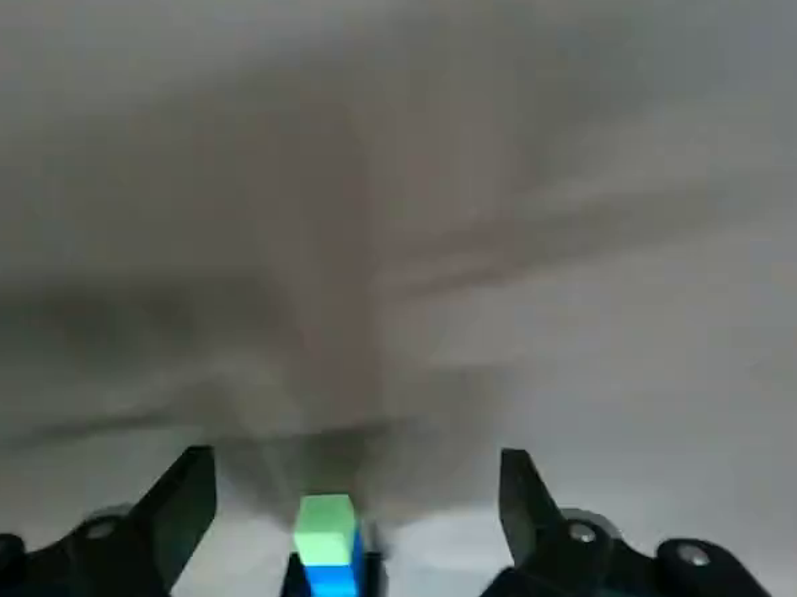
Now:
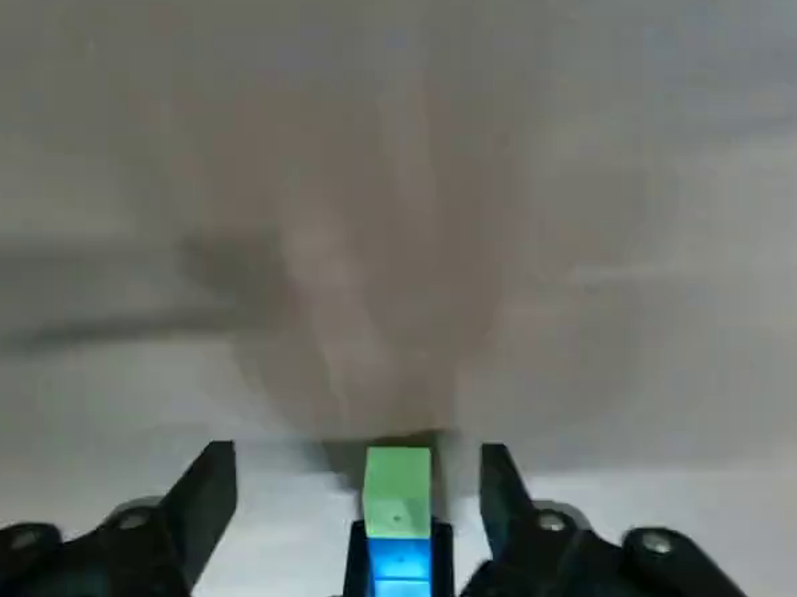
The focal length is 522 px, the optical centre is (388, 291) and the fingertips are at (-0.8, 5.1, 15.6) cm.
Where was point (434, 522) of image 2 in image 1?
[361, 553]
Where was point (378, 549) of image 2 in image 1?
[313, 574]
